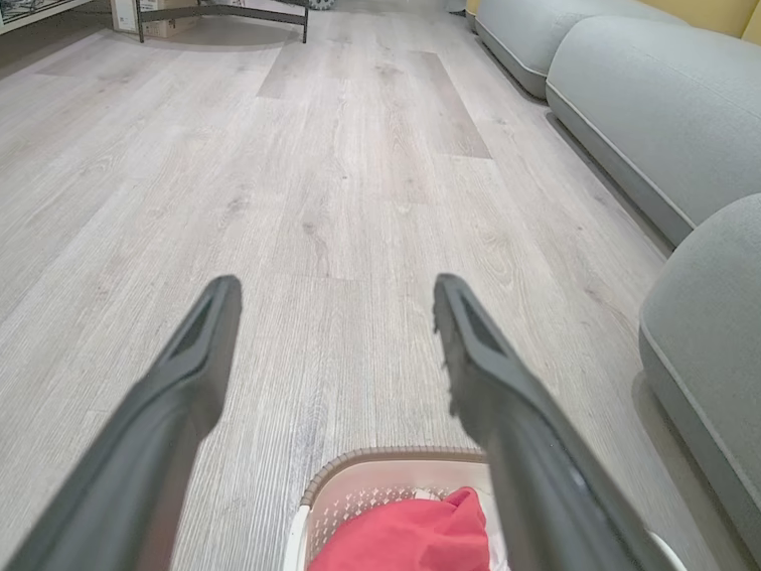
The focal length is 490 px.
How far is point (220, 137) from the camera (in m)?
1.36
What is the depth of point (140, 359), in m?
0.71
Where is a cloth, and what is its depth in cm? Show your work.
Location: (400, 559)
Endpoints: (323, 547), (488, 547)
Span in pixels = 488 - 323 = 165 px
True span ≈ 14.4 cm
Distance from the camera = focal length × true span / span in pixels = 490 × 14.4 / 165 = 42.8 cm
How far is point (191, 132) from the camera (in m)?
1.37
